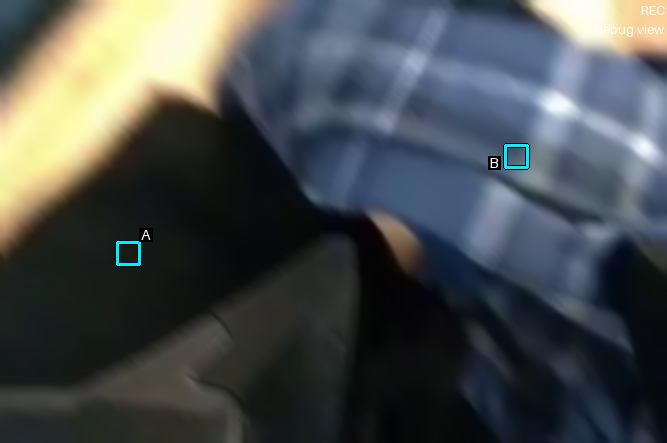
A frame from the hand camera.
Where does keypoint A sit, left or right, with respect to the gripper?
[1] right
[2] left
[2]
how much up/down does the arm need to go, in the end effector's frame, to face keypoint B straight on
19 millimetres up
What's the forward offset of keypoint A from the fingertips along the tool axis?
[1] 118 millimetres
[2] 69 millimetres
[2]
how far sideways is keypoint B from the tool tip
5 millimetres right
